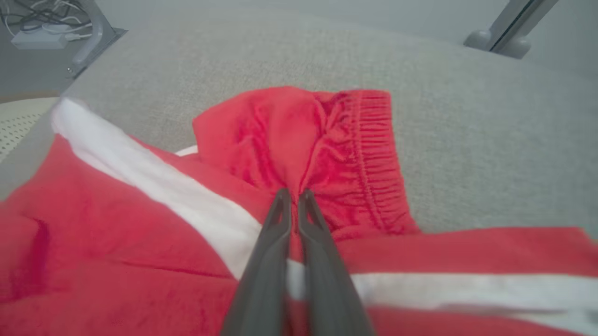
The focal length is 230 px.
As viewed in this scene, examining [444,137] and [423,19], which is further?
[423,19]

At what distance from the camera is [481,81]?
0.172 m

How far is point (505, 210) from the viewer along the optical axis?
0.386 feet

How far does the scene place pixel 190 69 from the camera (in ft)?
0.559

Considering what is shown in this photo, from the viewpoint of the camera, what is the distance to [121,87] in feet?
0.537

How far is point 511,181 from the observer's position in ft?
0.415

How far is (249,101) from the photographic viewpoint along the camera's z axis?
0.135m

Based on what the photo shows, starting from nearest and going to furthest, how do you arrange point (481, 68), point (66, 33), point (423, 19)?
point (481, 68) → point (423, 19) → point (66, 33)

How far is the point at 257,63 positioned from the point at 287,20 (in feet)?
0.235

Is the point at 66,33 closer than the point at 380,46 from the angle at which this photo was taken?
No

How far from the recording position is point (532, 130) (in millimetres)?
148

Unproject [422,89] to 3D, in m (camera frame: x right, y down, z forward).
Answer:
(0.088, -0.065, 0.162)

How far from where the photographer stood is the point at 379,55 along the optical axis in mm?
182

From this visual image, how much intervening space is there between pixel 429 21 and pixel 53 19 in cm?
127.3

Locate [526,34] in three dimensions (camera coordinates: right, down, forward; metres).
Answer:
(0.418, -0.268, 0.389)

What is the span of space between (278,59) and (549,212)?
0.646ft

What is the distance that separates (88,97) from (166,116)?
0.241 feet
